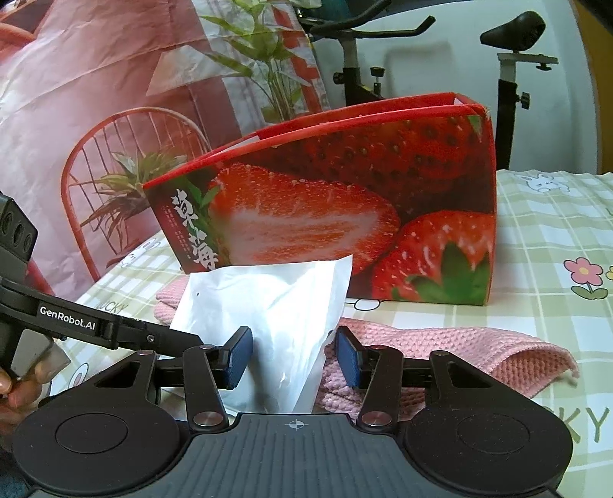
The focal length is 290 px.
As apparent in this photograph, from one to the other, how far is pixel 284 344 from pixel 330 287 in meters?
0.04

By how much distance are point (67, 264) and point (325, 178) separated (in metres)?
0.65

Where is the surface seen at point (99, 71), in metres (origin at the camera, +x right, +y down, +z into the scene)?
(-0.466, -0.469, 0.440)

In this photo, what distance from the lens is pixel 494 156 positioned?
0.368ft

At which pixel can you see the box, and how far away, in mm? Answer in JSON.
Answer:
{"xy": [383, 192], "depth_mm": 154}

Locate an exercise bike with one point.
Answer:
[513,58]

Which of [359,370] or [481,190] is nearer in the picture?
[359,370]

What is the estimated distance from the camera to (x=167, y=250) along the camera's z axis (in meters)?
0.46

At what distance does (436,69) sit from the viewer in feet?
2.81

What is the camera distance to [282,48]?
2.450ft

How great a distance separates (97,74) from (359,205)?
28.10 inches

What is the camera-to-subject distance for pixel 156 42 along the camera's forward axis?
50.4 centimetres

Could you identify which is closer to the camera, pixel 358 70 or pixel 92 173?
pixel 92 173

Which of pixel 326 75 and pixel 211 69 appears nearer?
pixel 211 69

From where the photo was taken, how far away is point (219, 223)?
0.24 meters

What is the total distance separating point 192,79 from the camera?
1.992 ft

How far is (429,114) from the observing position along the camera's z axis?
11.5 cm

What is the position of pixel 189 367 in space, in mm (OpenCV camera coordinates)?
(-33, 31, 81)

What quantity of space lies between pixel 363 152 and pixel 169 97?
676mm
